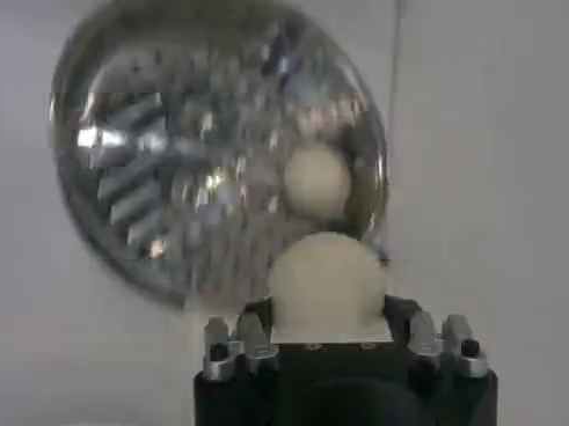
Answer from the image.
Question: Which one is closer to the lens, the surface at (538, 26) or the surface at (143, 26), in this image?
Answer: The surface at (143, 26)

Question: what is distance of the surface at (136, 212) to the camera
No need to be exact. Write numbers in words.
Answer: Thirty-four centimetres

Question: How far does the camera sit from the surface at (24, 373)? No need to be exact. Write numbers in words.
Answer: Forty centimetres

Question: For this photo, is the surface at (20, 292) or the surface at (396, 259) closer to the camera?
Answer: The surface at (20, 292)

Question: Camera distance of the surface at (122, 310)? No need to be exact. Write numbers in words.
Answer: Forty-five centimetres

Question: Taking depth into account, what's the distance between the surface at (538, 26) and the surface at (136, 212)? No need to be exact. Write numbers in words.
Answer: Fifty-two centimetres

